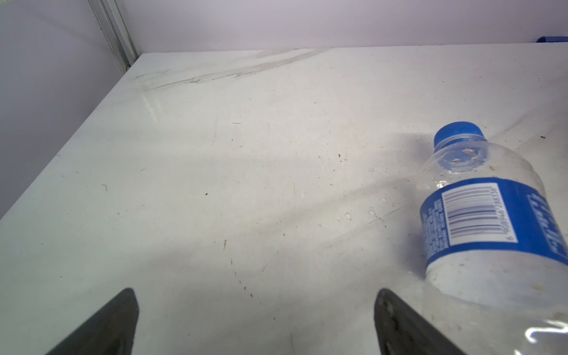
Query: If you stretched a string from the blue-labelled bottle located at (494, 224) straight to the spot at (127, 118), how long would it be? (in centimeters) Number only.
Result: 33.6
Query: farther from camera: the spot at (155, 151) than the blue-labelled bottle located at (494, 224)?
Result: Yes.
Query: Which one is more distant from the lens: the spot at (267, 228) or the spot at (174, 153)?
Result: spot at (174, 153)
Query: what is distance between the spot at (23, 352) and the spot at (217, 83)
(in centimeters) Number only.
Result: 29.1
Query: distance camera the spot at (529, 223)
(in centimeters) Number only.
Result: 12.3
